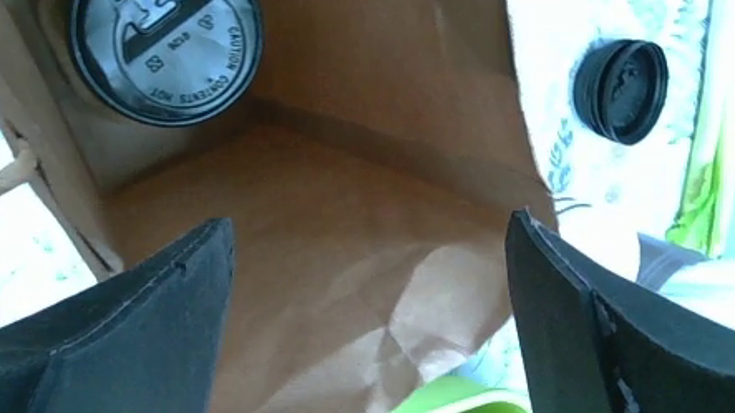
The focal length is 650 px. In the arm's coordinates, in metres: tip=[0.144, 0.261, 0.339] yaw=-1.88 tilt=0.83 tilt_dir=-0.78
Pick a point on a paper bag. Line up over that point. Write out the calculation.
Paper bag: at (372, 171)
Going straight down, the gripper lands at: (161, 108)
Error right in the image: about 0.068 m
Error up in the image: about -0.017 m
Image right, in the arm's axes = (cos(yaw), sin(yaw)) = (cos(-1.88), sin(-1.88)) = (-0.304, -0.953)
Image up, in the arm's axes = (-sin(yaw), cos(yaw)) = (0.953, -0.304)
Move = error right * image right + error up * image up = 0.068 * (-0.304, -0.953) + (-0.017) * (0.953, -0.304) = (-0.037, -0.060) m
Target = tip + move = (0.144, 0.261) + (-0.037, -0.060) = (0.107, 0.201) m
Length of the move = sqrt((-0.037)^2 + (-0.060)^2) = 0.070 m
Lined up before the move (within 0.02 m)? 0.070 >= 0.02, so no
